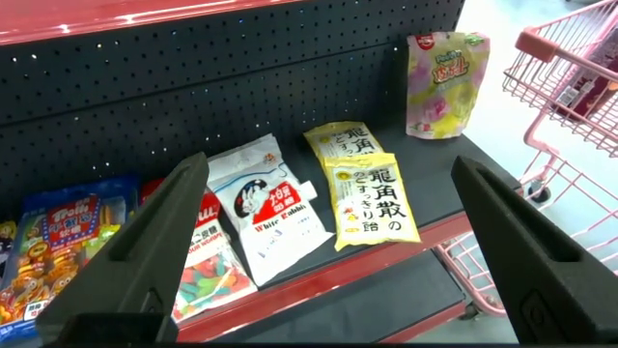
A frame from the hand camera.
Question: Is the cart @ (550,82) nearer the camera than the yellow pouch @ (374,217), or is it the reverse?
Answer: The yellow pouch.

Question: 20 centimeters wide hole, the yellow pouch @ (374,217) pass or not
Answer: Yep.

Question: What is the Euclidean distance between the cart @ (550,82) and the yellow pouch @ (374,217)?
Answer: 43 centimeters.

